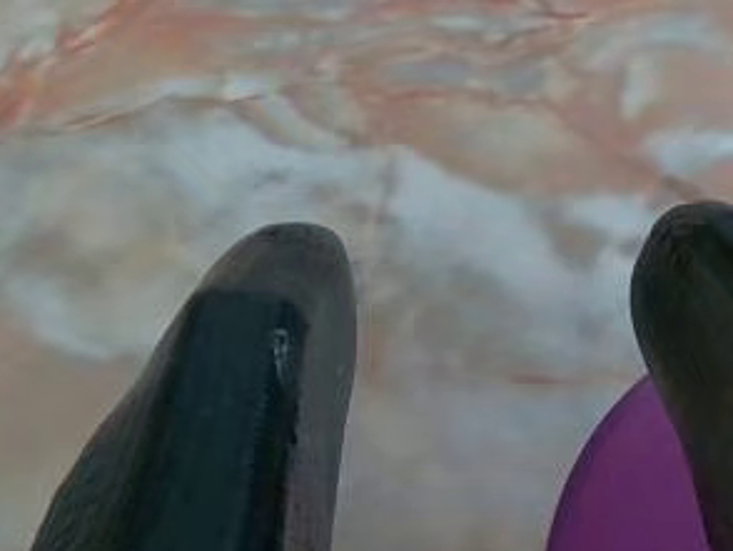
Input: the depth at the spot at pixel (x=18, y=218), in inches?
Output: approx. 9.7 inches
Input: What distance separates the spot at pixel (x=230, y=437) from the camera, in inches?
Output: approx. 2.5 inches
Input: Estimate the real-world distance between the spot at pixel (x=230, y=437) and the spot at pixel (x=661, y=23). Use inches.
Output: approx. 8.8 inches
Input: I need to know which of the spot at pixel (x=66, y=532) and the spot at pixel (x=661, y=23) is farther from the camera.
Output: the spot at pixel (x=661, y=23)
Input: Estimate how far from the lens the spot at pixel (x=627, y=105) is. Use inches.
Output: approx. 9.6 inches
